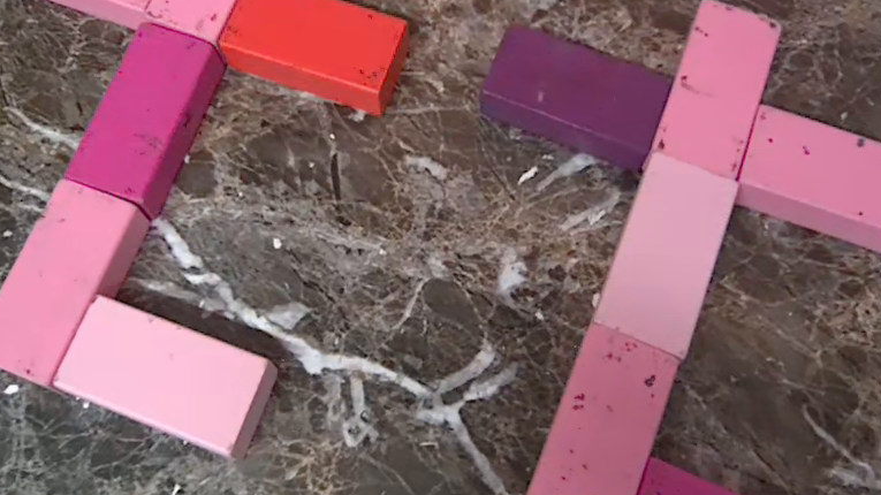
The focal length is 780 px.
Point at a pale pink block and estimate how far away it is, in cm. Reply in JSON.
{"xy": [184, 382], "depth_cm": 23.7}
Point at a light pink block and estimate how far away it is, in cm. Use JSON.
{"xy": [684, 200], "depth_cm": 25.2}
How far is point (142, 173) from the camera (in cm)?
25.8
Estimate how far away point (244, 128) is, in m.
0.279
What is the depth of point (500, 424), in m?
0.246
